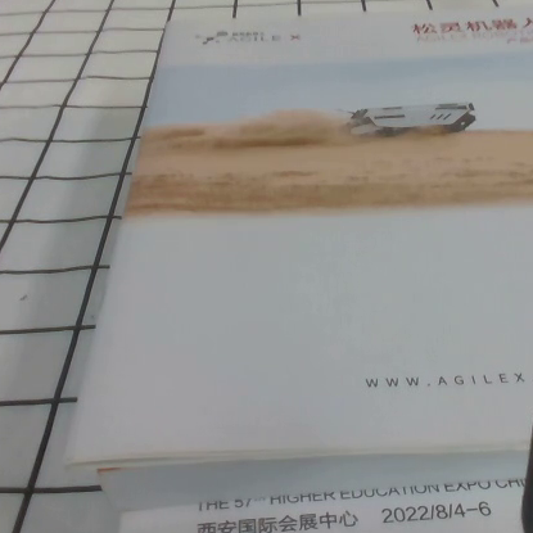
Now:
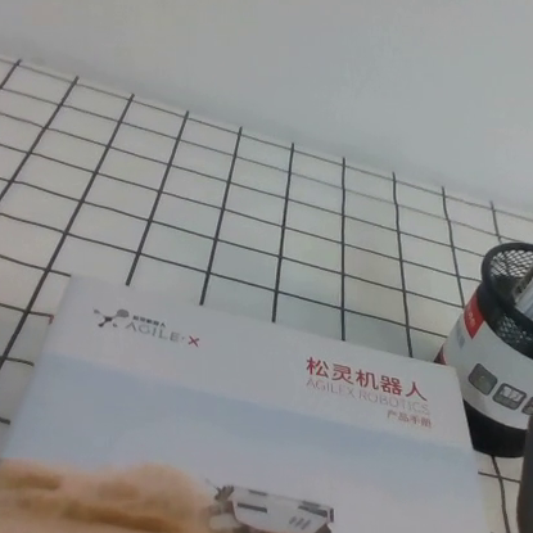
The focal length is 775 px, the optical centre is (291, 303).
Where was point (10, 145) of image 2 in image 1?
[91, 9]
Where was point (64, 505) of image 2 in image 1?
[213, 142]
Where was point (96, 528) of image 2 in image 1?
[247, 150]
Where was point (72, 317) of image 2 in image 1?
[177, 42]
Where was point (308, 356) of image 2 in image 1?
[412, 24]
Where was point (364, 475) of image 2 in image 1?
[495, 80]
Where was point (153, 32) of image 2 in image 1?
out of view
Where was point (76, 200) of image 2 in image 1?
[161, 31]
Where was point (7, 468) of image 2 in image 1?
[153, 130]
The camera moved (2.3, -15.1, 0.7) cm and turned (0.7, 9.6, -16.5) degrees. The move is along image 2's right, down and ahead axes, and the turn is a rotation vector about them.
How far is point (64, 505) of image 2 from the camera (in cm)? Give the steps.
Same point in image 1: (213, 142)
Lens distortion: small
Corrected for the turn = (213, 142) rotated by (-0.7, -9.6, 16.5) degrees = (130, 113)
Parallax in y = 113 - 505 = -392 px
Pixels from centre = 113 - 303 = -190 px
Depth = (focal length * move down - pixels from centre * move ahead) / parallax = (775 * (-15.1) - (-190) * 0.7) / (-392) = (-11702.5 - (-133)) / (-392) = -11569.5 / (-392) = 29.5 cm
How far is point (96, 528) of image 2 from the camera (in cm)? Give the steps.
Same point in image 1: (247, 150)
Lens distortion: small
Corrected for the turn = (247, 150) rotated by (-0.7, -9.6, 16.5) degrees = (162, 132)
Parallax in y = 132 - 528 = -396 px
Pixels from centre = 132 - 303 = -171 px
Depth = (focal length * move down - pixels from centre * move ahead) / parallax = (775 * (-15.1) - (-171) * 0.7) / (-396) = (-11702.5 - (-119.7)) / (-396) = -11582.8 / (-396) = 29.2 cm
